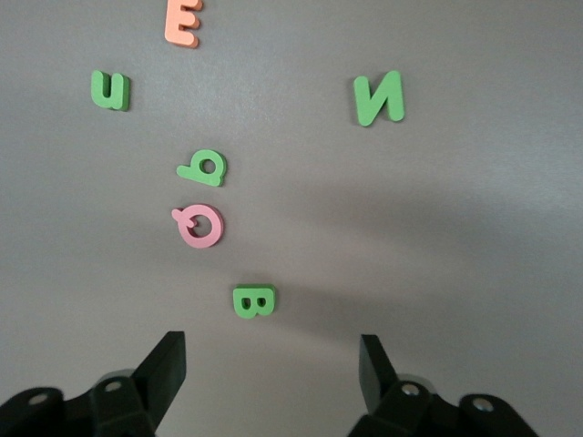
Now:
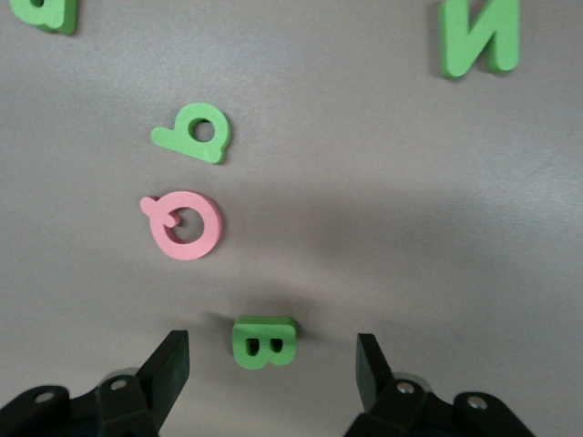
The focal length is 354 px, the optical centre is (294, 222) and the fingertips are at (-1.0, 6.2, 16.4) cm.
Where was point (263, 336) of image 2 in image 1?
[253, 296]
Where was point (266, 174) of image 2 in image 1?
[250, 191]
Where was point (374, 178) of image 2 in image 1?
[319, 191]
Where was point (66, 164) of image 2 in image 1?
[124, 189]
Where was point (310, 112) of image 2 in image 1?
[275, 151]
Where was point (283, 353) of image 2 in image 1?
[266, 307]
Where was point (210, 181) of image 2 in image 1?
[215, 197]
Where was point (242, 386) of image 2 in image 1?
[241, 330]
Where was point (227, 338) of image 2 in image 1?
[229, 298]
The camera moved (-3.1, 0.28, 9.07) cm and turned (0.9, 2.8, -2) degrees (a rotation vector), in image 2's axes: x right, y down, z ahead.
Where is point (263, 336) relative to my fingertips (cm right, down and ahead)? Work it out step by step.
Match in image 1: (253, 296)
Lens distortion: small
Without the rotation = (253, 296) rotated by (-0.9, -2.8, 2) degrees = (232, 301)
Shift in y = 301 − 336 = -35 px
Pixels from centre = 301 − 222 = 79 px
Depth = (focal length × move down − pixels from centre × move ahead) / shift = (354 × 0.28 − 79 × 9.07) / (-35) = (99.12 − 716.53) / (-35) = -617.41 / (-35) = 17.6 cm
Right of the camera = (x − centre x) × depth / focal length = (263 − 294) × 17.6 / 354 = -1.5 cm
Down from the camera = (y − centre y) × depth / focal length = (336 − 222) × 17.6 / 354 = 5.7 cm
From the fingertips = (right, down, depth) − fingertips = (-1.5, 5.7, 17.6) − (-1.0, 6.2, 16.4) = (-0.5, -0.5, 1.2) cm
Between the fingers? maybe
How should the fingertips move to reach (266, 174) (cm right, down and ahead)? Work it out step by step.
Match in image 1: (250, 191)
Lens distortion: small
Without the rotation = (250, 191) rotated by (-0.9, -2.8, 2) degrees = (233, 195)
Shift in x = 233 − 266 = -33 px
Pixels from centre = 233 − 294 = -61 px
Depth = (focal length × move right − pixels from centre × move ahead) / shift = (354 × (-3.1) − (-61) × 9.07) / (-33) = (-1097.4 − (-553.27)) / (-33) = -544.13 / (-33) = 16.5 cm
Right of the camera = (x − centre x) × depth / focal length = (266 − 294) × 16.5 / 354 = -1.3 cm
Down from the camera = (y − centre y) × depth / focal length = (174 − 222) × 16.5 / 354 = -2.2 cm
From the fingertips = (right, down, depth) − fingertips = (-1.3, -2.2, 16.5) − (-1.0, 6.2, 16.4) = (-0.3, -8.4, 0.1) cm
Between the fingers? no
